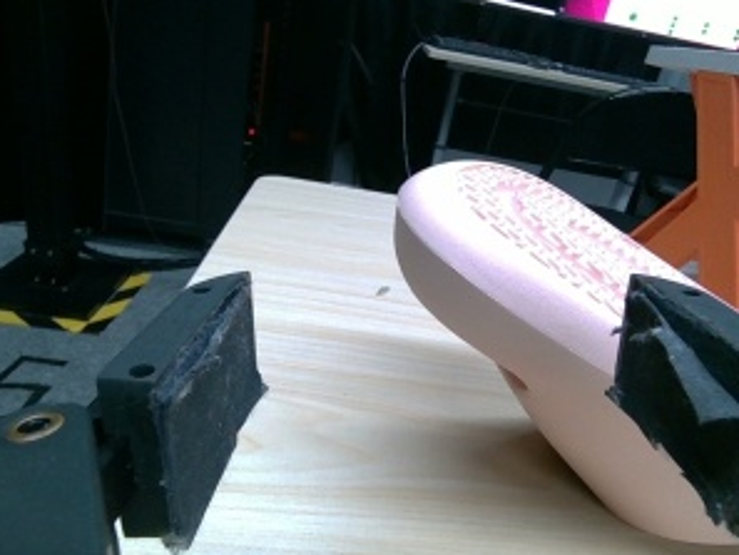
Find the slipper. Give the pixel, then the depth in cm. column 538, row 267, 14.7 cm
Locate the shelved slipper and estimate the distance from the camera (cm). The camera can't see the shelved slipper from here.
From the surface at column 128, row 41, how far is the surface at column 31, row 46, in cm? Around 25.8 cm, point to point.
